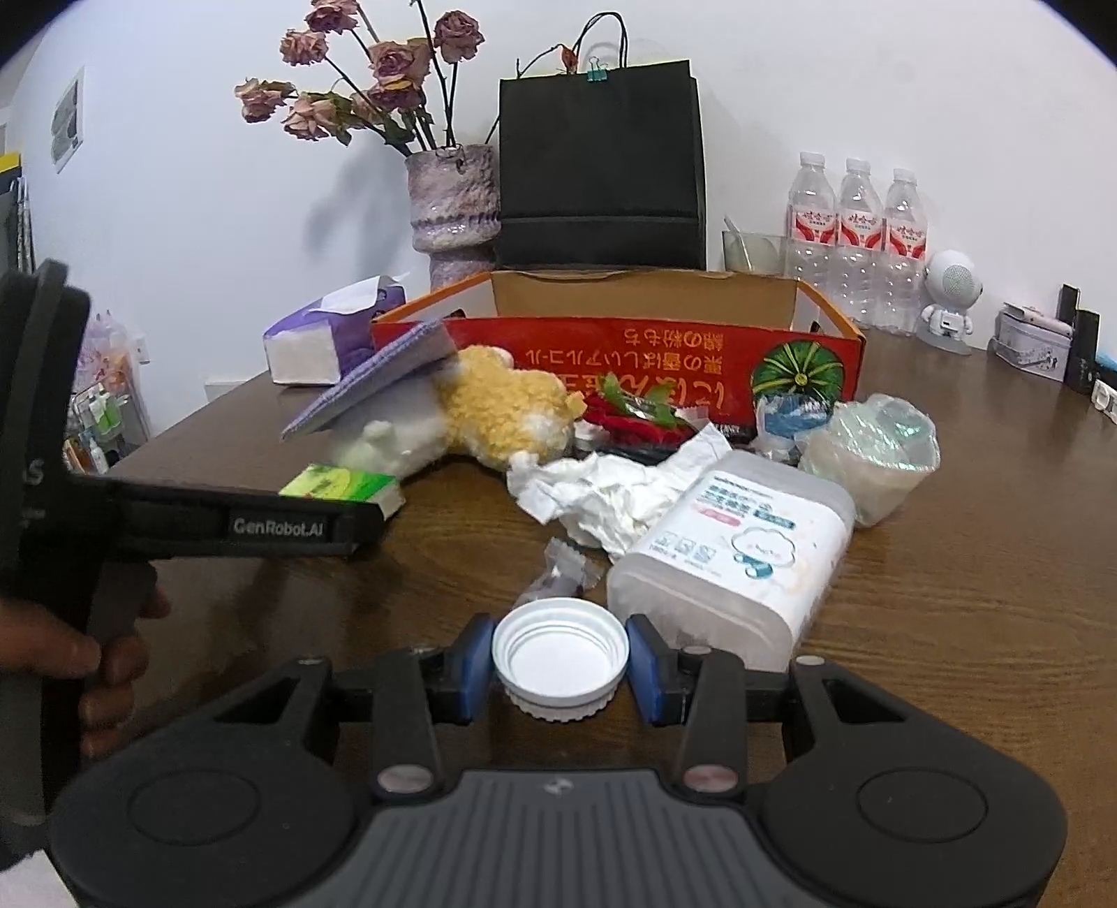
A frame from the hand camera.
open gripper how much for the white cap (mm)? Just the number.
31
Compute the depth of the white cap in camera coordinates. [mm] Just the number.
117
